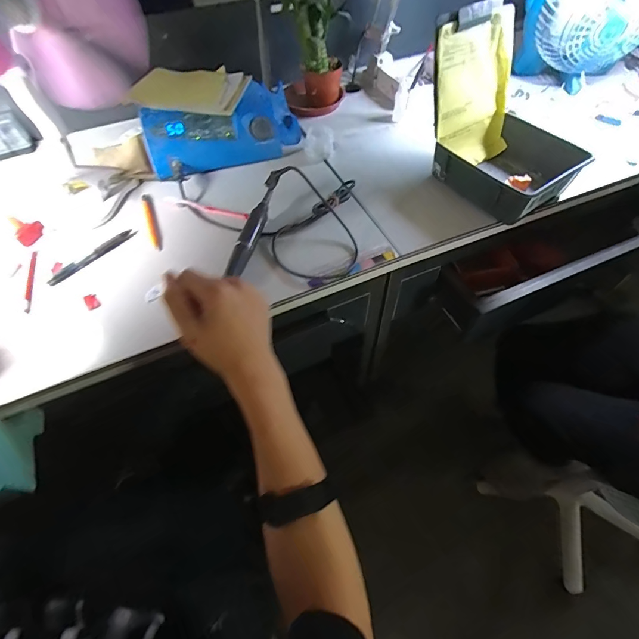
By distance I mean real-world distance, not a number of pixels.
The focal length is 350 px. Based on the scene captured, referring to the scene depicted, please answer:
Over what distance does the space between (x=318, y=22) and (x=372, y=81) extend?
167 millimetres

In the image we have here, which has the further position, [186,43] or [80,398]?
[186,43]

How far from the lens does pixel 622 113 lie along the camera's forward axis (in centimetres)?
67.0

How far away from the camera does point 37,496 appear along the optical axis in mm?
479

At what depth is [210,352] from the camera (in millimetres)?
308

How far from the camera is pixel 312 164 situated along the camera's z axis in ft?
1.978

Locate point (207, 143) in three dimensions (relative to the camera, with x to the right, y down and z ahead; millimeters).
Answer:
(-175, -276, 553)

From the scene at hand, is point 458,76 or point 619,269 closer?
point 458,76

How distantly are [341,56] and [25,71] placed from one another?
0.578 meters

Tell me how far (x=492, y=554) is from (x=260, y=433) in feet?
3.223

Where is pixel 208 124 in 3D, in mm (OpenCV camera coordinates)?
(-170, -300, 541)

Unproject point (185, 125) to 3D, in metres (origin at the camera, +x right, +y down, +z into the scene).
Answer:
(-0.204, -0.295, 0.536)

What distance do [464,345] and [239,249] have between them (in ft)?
2.142

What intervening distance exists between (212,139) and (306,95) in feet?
0.865

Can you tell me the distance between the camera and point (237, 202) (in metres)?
0.590

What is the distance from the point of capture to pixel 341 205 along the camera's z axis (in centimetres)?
53.4

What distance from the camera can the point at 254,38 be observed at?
0.679 metres

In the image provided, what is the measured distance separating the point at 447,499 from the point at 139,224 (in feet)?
3.360

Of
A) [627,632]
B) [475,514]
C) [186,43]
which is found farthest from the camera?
[627,632]

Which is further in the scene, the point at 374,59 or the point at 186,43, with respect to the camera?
the point at 374,59

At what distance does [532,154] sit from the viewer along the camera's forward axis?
0.582 m

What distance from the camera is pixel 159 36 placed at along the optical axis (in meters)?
0.521

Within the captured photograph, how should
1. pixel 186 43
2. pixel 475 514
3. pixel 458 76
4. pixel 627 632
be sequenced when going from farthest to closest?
1. pixel 627 632
2. pixel 475 514
3. pixel 186 43
4. pixel 458 76
